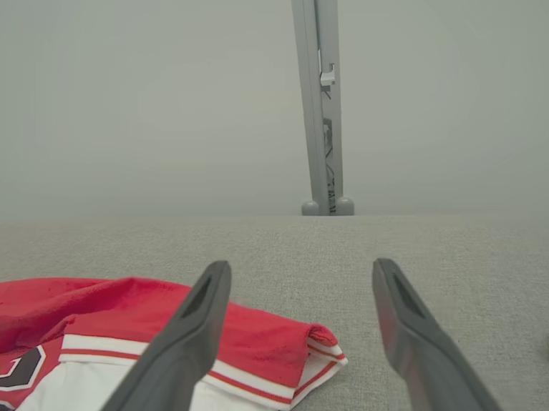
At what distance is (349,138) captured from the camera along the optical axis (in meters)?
0.691

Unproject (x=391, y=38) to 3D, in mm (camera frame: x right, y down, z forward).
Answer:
(192, -274, 595)

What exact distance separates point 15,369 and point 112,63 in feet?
2.046

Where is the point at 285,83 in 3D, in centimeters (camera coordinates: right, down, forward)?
(2.0, -21.8, 66.0)

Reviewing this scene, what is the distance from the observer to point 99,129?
780 mm

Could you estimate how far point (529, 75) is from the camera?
56.9 centimetres

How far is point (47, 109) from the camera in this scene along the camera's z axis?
0.781 meters

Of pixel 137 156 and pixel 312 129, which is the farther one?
pixel 137 156

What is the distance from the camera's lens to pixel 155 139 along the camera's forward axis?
2.510 feet

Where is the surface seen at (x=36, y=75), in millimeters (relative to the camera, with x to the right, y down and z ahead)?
(-472, -257, 748)

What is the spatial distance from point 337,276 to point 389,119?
42.6cm

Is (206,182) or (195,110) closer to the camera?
(195,110)

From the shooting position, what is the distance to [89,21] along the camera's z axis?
0.676 m

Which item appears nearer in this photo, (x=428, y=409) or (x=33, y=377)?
(x=428, y=409)

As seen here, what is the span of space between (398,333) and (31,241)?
1.811 ft

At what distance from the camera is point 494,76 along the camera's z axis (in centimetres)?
58.2

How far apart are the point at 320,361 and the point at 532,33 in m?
0.617

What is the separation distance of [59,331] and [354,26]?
589 millimetres

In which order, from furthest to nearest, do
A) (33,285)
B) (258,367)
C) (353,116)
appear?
(353,116), (33,285), (258,367)

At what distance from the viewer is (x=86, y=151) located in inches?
32.06

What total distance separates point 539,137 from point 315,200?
430 mm

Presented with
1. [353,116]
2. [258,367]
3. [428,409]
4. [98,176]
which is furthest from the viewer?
[98,176]

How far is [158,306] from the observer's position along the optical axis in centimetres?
26.5
